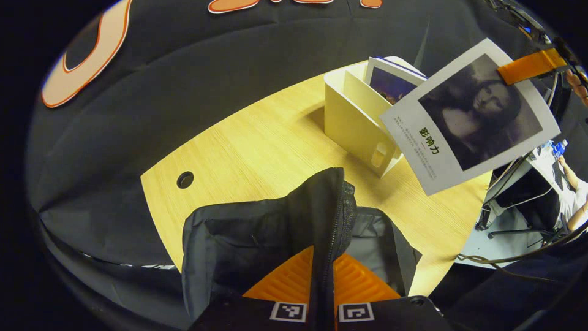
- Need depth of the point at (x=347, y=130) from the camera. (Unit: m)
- Looks like 0.459m.
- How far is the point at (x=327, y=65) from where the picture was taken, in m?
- It's about 0.678m away.
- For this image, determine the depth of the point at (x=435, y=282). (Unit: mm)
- Looks like 283mm.
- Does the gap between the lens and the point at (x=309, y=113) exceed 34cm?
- yes
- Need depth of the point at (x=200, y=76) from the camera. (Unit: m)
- It's 0.420m away.
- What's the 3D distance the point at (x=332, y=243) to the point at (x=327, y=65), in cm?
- About 76.3cm, straight-line.
